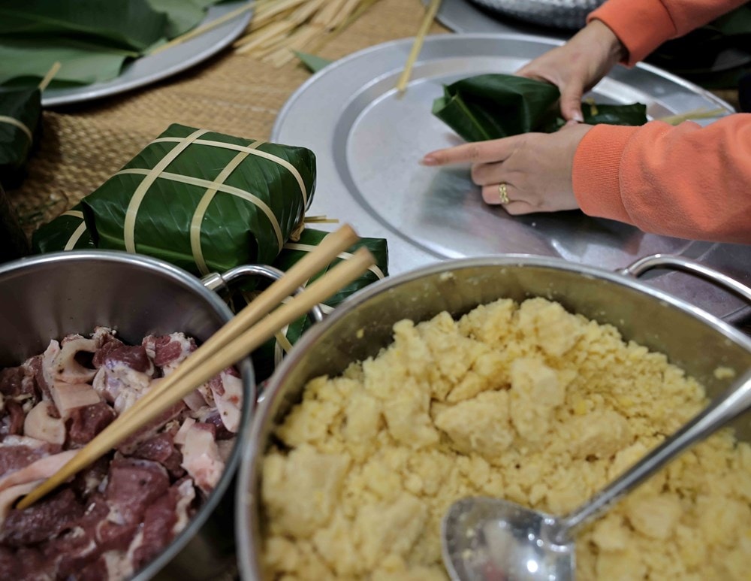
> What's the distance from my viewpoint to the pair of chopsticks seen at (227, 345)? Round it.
about 39cm
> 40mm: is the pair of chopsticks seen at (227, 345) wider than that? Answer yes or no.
no
